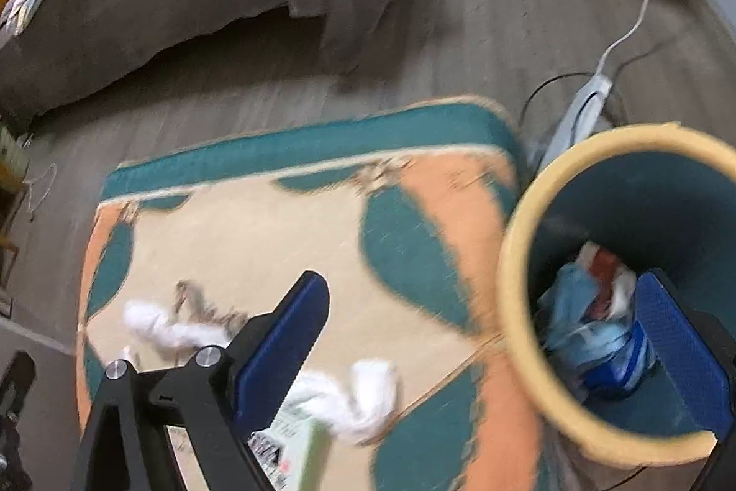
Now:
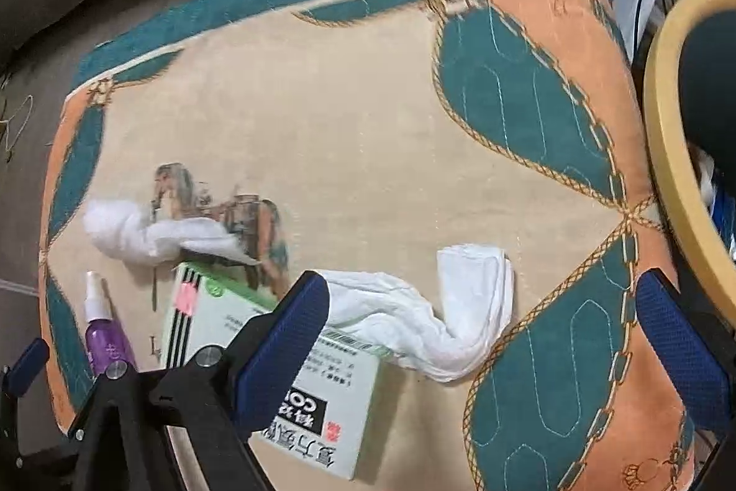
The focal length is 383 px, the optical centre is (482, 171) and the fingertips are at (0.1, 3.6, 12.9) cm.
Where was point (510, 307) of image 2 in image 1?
[394, 402]
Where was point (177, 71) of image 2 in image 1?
[187, 210]
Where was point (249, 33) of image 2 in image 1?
[238, 191]
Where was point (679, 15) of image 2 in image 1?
[547, 177]
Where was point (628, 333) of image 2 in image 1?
[475, 428]
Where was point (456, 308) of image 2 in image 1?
[362, 399]
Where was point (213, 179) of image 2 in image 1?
[216, 297]
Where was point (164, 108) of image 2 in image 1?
[178, 237]
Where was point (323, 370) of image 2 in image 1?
[283, 425]
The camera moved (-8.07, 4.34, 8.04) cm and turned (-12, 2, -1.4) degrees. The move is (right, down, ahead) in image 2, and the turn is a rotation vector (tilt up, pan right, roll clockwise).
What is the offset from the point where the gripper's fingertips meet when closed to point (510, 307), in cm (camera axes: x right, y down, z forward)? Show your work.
Same point in image 1: (394, 402)
Lens distortion: too large to triangulate
Estimated depth ~ 15.5 cm
Right of the camera ~ 1.2 cm
Down from the camera ~ 5.8 cm
From the fingertips = (right, down, depth) - fingertips = (1.2, 5.8, 15.5) - (0.1, 3.6, 12.9) = (1.1, 2.2, 2.6) cm
Is that point where the fingertips would close? no
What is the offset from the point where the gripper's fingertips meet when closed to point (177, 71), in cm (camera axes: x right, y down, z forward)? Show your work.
Same point in image 1: (187, 210)
Lens distortion: too large to triangulate
Estimated depth ~ 21.1 cm
Right of the camera ~ -22.8 cm
Down from the camera ~ -7.4 cm
From the fingertips = (right, down, depth) - fingertips = (-22.8, -7.4, 21.1) - (0.1, 3.6, 12.9) = (-22.9, -11.0, 8.2) cm
Is that point where the fingertips would close? no
